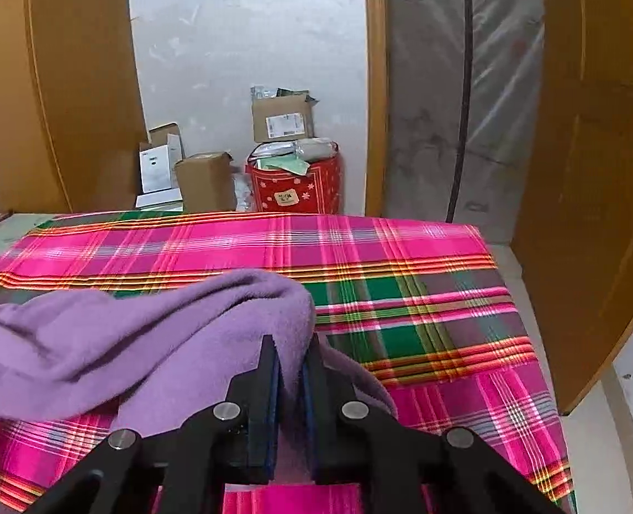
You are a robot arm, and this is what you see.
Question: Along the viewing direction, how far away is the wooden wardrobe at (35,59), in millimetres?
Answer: 608 millimetres

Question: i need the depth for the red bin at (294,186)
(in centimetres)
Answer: 107.1 centimetres

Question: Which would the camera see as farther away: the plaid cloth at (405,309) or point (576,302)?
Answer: Point (576,302)

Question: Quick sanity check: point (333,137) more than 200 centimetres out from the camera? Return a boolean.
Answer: False

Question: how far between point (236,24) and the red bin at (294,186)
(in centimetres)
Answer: 67.8 centimetres

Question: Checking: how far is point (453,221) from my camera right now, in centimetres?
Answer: 167.8 centimetres

